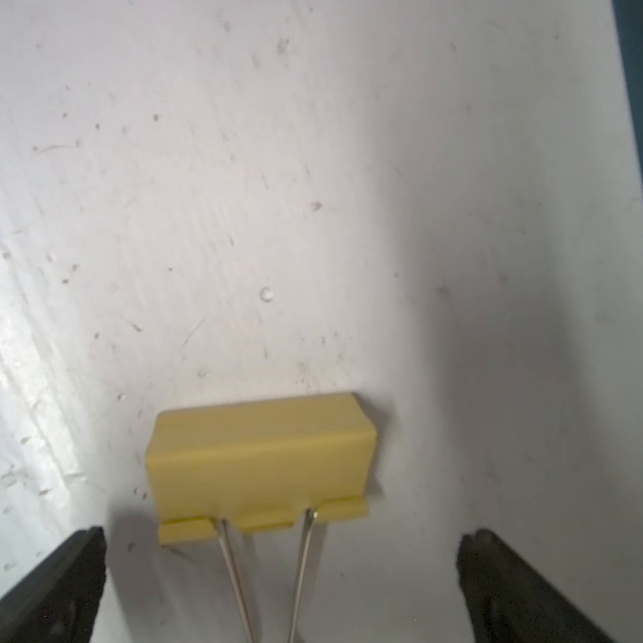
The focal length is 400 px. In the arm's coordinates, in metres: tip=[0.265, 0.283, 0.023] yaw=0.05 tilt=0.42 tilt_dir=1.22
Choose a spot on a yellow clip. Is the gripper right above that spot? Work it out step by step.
Yellow clip: pixel (258, 462)
Going straight down, the gripper lands at: (274, 522)
Offset right in the image ≈ -0.006 m
Offset up in the image ≈ 0.022 m
Image right, in the arm's axes = (cos(yaw), sin(yaw)) = (cos(0.05), sin(0.05)) = (0.999, 0.050)
Image up, in the arm's axes = (-sin(yaw), cos(yaw)) = (-0.050, 0.999)
Move = offset right × image right + offset up × image up = -0.006 × (0.999, 0.050) + 0.022 × (-0.050, 0.999) = (-0.007, 0.022) m
Goal = tip + move = (0.265, 0.283) + (-0.007, 0.022) = (0.258, 0.305) m
Distance to move = √((-0.007)² + 0.022²) = 0.023 m
Lined up (within 0.02 m)? 0.023 ≥ 0.02, so no
